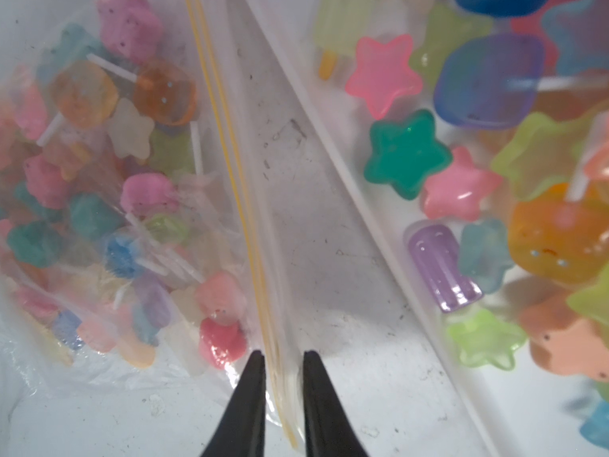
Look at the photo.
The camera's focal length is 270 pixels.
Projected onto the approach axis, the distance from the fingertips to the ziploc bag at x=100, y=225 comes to 4.5 cm.
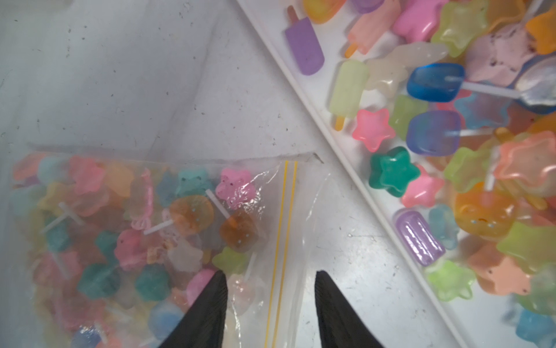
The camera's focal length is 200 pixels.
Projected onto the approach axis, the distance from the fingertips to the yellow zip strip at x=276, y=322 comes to 1.0 cm.
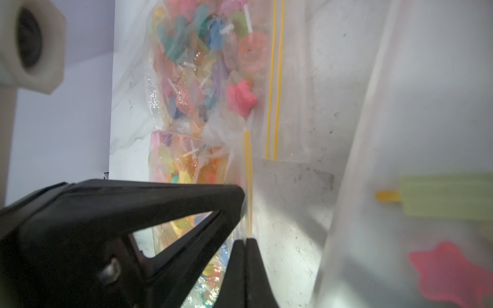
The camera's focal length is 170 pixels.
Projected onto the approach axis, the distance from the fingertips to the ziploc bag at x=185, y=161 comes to 8.9 cm.
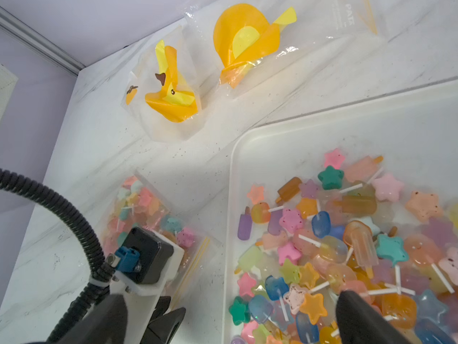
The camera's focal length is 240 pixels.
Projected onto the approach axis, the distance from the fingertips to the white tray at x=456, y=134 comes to 13.3 cm.
